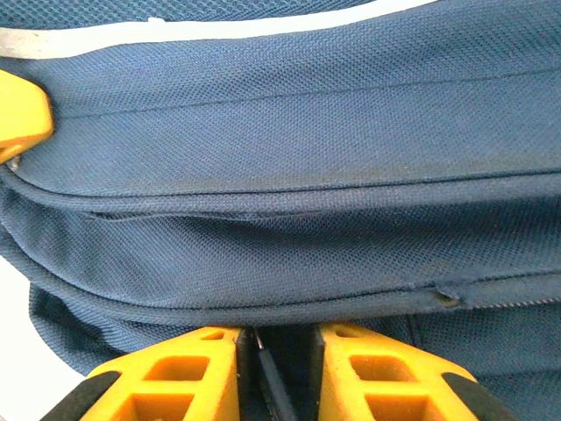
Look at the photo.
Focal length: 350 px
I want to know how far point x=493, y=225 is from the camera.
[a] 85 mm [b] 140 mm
[a] 85 mm

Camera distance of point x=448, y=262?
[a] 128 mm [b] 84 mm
[b] 84 mm

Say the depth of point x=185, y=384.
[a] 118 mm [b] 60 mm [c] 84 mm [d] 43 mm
[b] 60 mm

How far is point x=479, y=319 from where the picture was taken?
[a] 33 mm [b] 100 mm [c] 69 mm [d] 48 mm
[b] 100 mm

